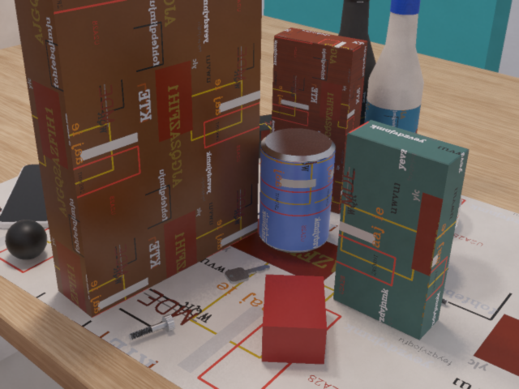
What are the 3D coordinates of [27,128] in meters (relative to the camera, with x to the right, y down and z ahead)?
(-0.325, -0.093, 0.976)

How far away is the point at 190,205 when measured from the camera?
2.148ft

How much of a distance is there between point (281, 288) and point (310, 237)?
0.380 feet

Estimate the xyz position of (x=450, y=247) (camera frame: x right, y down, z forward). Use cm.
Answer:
(16.0, 4.4, 58.1)

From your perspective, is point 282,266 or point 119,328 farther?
point 282,266

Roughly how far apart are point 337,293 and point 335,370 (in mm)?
91

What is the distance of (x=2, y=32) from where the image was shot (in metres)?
1.284

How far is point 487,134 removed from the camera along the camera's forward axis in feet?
3.240

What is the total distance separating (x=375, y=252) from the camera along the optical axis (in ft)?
1.937

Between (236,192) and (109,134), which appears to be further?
(236,192)

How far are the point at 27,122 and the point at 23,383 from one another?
0.723 m

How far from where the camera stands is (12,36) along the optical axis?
4.268ft

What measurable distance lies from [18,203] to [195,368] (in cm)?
33.1

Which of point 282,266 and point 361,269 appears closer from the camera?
point 361,269

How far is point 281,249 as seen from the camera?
2.321ft

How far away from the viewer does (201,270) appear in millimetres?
682

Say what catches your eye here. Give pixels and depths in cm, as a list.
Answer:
- key (243, 274): 67.2 cm
- block (293, 319): 55.9 cm

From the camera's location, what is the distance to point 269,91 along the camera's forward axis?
1123mm
